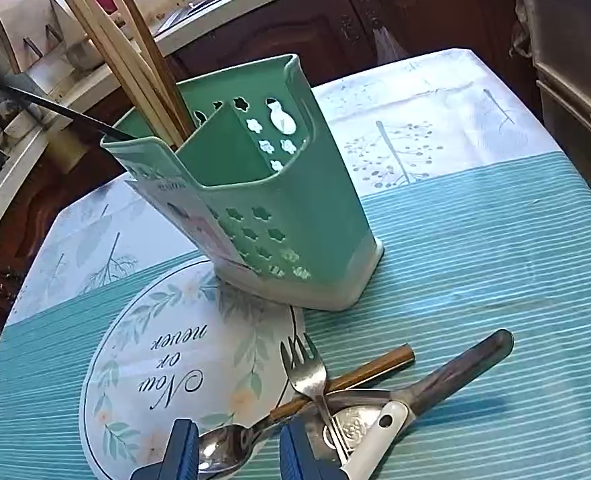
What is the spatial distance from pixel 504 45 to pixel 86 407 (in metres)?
1.263

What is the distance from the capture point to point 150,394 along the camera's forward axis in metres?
0.304

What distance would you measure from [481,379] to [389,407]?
0.058m

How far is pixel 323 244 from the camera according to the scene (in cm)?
25.0

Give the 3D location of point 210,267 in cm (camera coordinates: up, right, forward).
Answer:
(-2.5, -7.9, 37.8)

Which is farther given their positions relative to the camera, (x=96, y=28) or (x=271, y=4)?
(x=271, y=4)

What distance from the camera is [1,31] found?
3.247 ft

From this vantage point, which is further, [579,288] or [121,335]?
[121,335]

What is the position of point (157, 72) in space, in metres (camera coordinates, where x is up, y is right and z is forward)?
(0.129, -0.095, 0.276)

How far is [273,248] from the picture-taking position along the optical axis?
0.854ft

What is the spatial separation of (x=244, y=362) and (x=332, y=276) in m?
0.093

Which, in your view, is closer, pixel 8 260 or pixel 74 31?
pixel 8 260

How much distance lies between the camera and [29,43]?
1.119 m

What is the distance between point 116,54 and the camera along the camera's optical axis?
0.854 ft

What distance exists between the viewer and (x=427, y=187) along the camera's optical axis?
33.5 cm

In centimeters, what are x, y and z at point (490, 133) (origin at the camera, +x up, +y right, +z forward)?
(10.9, 18.6, 35.2)

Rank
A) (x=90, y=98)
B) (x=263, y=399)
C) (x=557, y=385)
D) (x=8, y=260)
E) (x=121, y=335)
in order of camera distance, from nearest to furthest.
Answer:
(x=557, y=385)
(x=263, y=399)
(x=121, y=335)
(x=8, y=260)
(x=90, y=98)

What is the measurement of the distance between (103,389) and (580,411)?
37.9 cm

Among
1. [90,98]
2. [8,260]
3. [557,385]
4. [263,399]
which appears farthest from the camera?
[90,98]

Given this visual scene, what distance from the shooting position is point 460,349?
0.231 meters

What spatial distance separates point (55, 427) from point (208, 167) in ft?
0.981

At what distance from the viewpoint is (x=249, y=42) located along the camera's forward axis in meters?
0.964

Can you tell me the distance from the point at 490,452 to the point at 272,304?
196mm
